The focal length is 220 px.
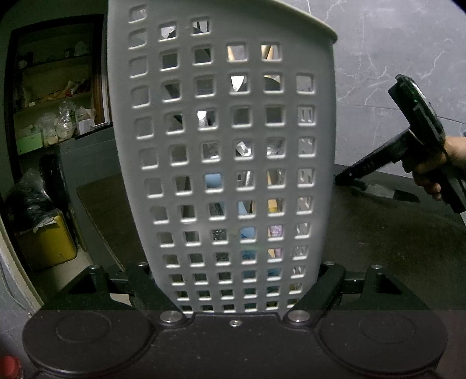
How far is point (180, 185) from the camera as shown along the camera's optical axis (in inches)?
2.94

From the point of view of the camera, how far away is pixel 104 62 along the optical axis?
4.533 feet

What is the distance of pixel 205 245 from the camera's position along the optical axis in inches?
3.18

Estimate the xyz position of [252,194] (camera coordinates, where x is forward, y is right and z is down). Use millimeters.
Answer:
(73, 6, -2)

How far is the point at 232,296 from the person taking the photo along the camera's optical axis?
0.09m

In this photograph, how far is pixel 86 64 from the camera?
4.342 ft

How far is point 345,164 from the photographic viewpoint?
431 mm

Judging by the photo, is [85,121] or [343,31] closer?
[343,31]

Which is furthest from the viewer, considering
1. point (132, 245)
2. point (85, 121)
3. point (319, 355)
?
point (85, 121)

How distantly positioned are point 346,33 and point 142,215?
1.689ft

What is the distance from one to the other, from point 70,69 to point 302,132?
2187 millimetres

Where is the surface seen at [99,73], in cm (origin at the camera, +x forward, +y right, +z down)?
(140.9, -119.0, -111.8)

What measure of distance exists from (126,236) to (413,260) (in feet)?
0.95

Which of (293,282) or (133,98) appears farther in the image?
(293,282)

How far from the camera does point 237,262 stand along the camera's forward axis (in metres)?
0.08

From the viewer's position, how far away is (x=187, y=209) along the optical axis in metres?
0.08

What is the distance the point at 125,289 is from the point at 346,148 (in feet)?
1.55
